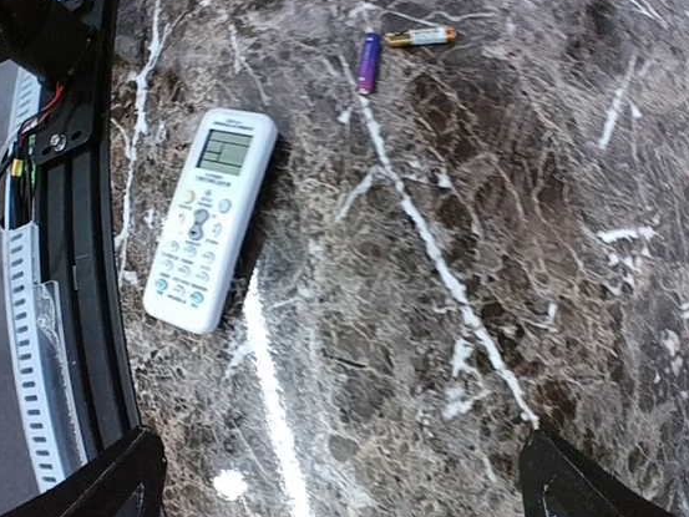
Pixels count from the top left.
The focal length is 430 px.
Tell me how much farther the gripper must advance to line up with the purple battery at (368, 77). [metres] 0.203 m
Q: lateral offset of the remote at (221, 181) from the end effector's fingertips. [metres] left 0.071 m
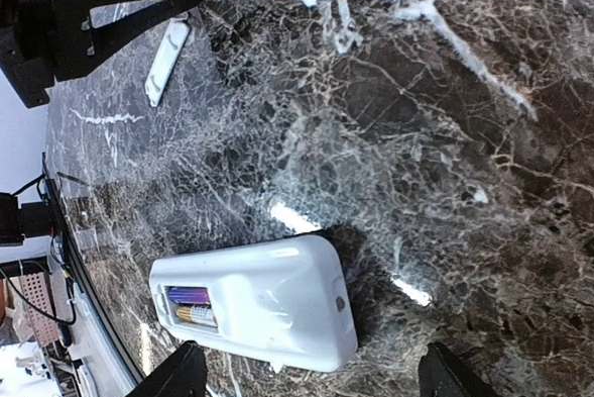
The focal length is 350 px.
Tell me how much farther the gripper must advance to line up with the purple battery at (196, 296). [metres] 0.050 m
Q: lateral offset of the purple battery at (196, 296) from the end effector's fingertips. [metres] left 0.055 m
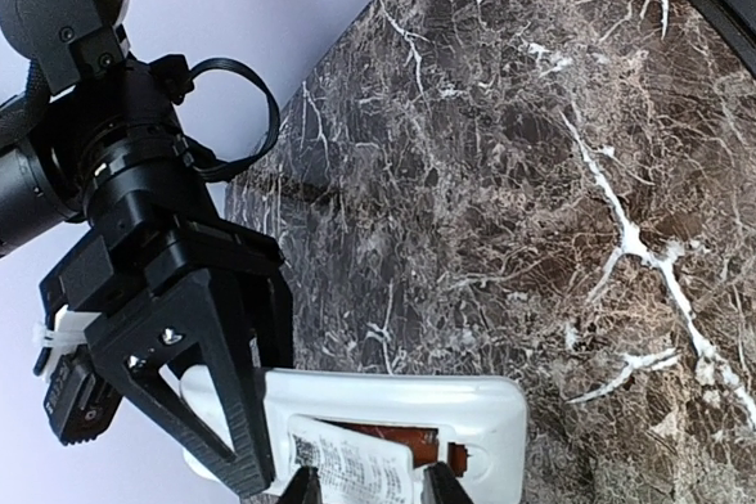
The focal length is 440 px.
Tell me how much farther the gripper must advance to line up with the white label at (365, 471). [metres] 0.021 m
